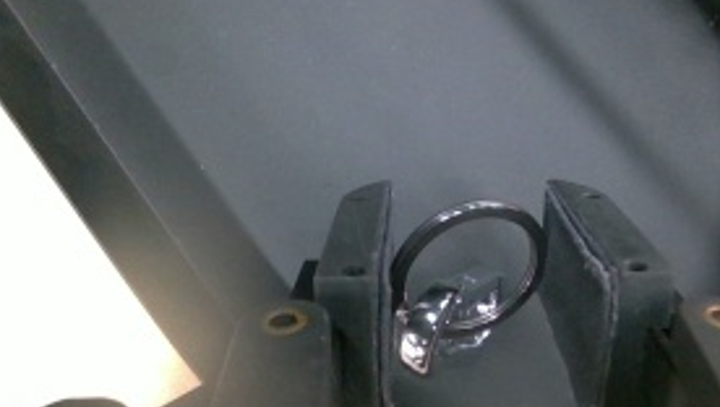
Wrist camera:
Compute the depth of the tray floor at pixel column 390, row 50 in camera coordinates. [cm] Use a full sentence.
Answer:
The camera is separated from the tray floor at pixel column 390, row 50 by 14.8 cm.
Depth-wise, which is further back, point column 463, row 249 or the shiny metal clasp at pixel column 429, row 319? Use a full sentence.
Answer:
Out of point column 463, row 249 and the shiny metal clasp at pixel column 429, row 319, the one further from the camera is point column 463, row 249.
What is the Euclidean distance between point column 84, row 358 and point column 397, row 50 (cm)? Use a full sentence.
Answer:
Between point column 84, row 358 and point column 397, row 50, the distance is 11.4 cm.
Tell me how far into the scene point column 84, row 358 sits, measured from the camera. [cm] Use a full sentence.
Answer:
The distance between the lens and point column 84, row 358 is 15.3 cm.
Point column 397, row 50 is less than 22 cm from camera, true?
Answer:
Yes.
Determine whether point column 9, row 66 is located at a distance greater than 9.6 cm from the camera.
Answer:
Yes.
